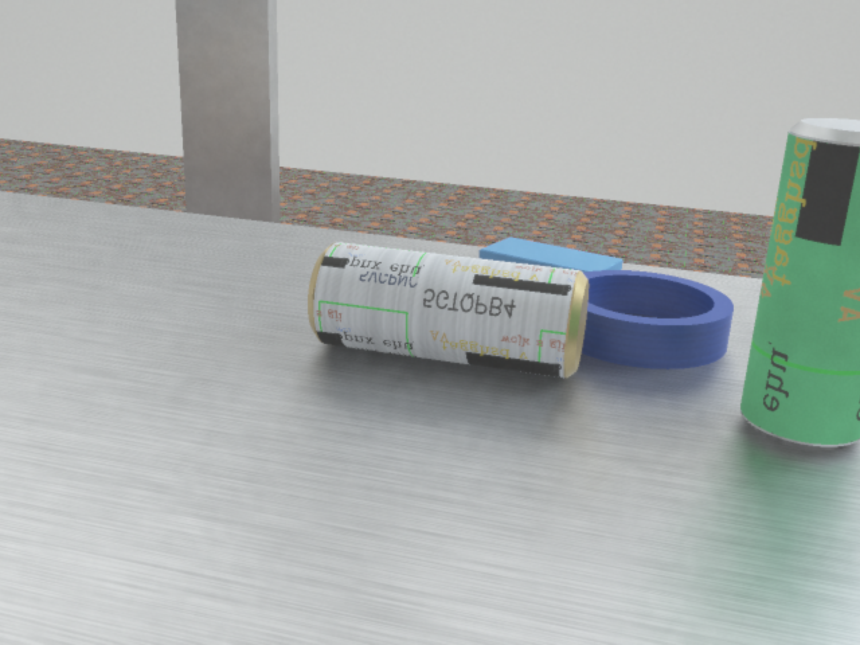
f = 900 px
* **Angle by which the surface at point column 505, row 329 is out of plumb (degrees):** 5 degrees
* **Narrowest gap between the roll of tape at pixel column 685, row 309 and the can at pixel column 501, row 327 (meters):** 0.006m
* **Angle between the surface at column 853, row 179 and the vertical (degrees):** 0 degrees
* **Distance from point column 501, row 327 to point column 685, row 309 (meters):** 0.154m
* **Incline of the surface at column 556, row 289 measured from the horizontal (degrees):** 35 degrees
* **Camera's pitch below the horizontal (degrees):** 20 degrees
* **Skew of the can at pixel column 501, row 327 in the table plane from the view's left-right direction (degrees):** 15 degrees
